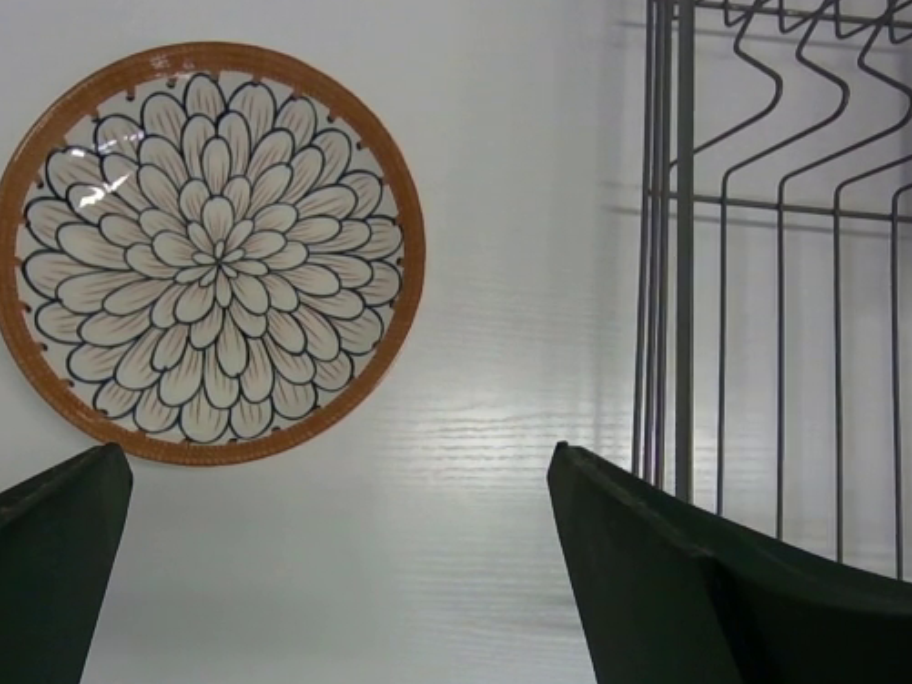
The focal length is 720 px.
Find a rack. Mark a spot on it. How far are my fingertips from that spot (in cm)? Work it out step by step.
Where the fingertips would meet: at (334, 462), depth ≈ 14.9 cm
Rack: at (790, 68), depth ≈ 39.1 cm
Forward = object depth - fingertip depth = 39.1 - 14.9 = 24.2 cm
Right of the fingertips ≈ 24.1 cm
Down from the fingertips ≈ -18.8 cm
Distance = √(forward² + right² + down²) = √(24.2² + 24.1² + (-18.8)²) = 39.0 cm
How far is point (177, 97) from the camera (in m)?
0.357
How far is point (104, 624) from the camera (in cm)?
33.9
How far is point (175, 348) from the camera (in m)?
0.352
